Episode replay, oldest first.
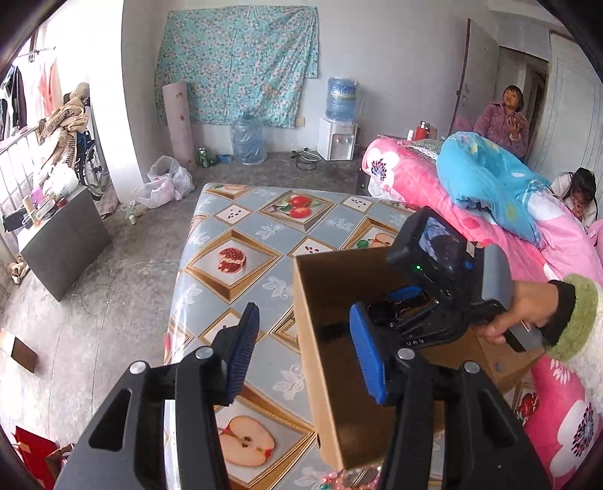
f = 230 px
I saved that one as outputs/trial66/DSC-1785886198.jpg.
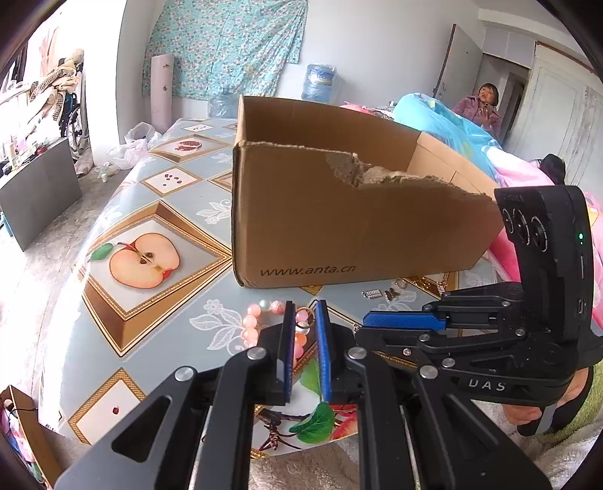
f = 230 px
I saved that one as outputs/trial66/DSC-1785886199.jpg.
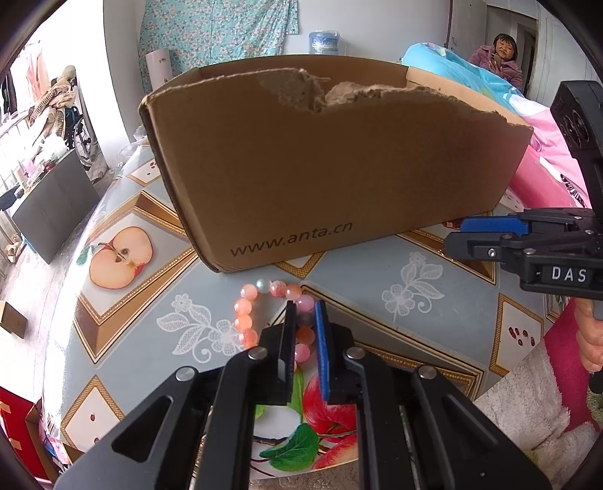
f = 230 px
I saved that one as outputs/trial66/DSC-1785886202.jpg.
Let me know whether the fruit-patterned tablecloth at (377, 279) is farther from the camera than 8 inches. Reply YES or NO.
NO
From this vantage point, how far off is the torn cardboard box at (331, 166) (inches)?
Roughly 4.0 inches from the viewpoint.
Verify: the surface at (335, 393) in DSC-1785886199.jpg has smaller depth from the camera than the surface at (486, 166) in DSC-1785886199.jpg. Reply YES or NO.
YES
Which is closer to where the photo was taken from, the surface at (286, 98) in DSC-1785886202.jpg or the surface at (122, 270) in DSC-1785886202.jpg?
That's the surface at (286, 98) in DSC-1785886202.jpg.
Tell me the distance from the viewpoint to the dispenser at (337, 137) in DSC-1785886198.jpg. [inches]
Estimated at 70.1 inches.
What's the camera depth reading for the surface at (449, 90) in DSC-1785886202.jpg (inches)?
The depth is 7.8 inches.
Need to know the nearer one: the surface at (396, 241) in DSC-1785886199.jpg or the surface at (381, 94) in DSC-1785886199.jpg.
The surface at (396, 241) in DSC-1785886199.jpg is in front.
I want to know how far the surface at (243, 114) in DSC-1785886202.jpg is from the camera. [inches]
2.7 inches or so.
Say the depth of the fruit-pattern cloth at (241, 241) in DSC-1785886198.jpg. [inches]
Roughly 16.9 inches.
